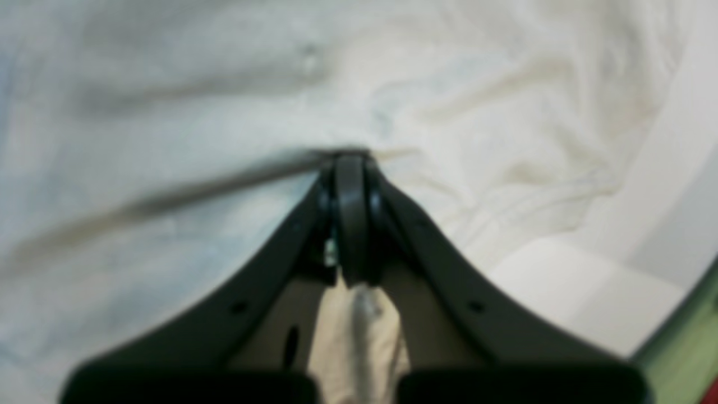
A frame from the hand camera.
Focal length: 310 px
Of the pair the point at column 301, row 272 and the point at column 84, row 276, the one farther out is the point at column 84, row 276.
From the lens, the point at column 328, row 139 is about 10 centimeters away.
Along the camera's viewing axis, the point at column 134, row 328 is 11 centimeters out.
The distance between the camera and the point at column 159, row 242 comes out to 10 centimeters.
Between the point at column 342, row 206 and the point at column 258, row 274, the object deeper in the scene is the point at column 342, row 206.
